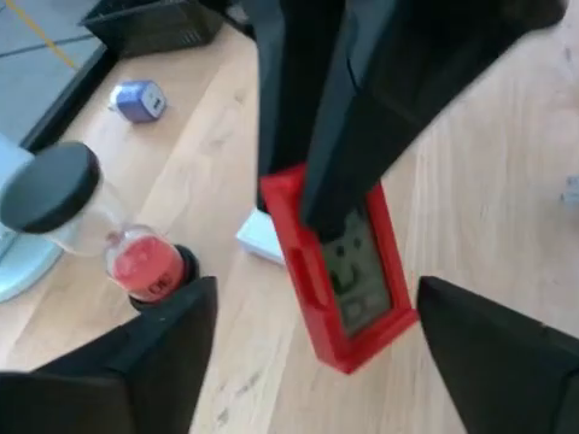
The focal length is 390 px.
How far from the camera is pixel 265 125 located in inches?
4.32

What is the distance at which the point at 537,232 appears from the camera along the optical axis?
0.181 meters

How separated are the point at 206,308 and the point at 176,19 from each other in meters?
0.364

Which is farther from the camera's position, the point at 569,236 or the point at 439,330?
the point at 569,236

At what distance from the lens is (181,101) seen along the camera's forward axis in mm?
351

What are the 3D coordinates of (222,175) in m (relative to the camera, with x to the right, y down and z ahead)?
(-0.047, -0.029, 0.275)

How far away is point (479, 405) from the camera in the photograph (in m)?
0.080

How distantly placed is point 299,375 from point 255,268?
0.065 m

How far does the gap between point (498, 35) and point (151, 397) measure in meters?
0.109

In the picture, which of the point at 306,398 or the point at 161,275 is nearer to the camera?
the point at 306,398

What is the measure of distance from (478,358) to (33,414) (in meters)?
0.077

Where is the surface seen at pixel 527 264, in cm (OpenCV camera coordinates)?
(10.5, 2.1, 17.4)

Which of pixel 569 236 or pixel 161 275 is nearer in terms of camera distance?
pixel 569 236

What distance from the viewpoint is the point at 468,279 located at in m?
0.178

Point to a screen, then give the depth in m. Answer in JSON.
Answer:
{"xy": [346, 283], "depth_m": 0.110}

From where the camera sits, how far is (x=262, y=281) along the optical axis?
0.698ft

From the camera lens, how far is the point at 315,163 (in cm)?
9.4

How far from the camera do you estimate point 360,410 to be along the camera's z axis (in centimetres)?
16.1
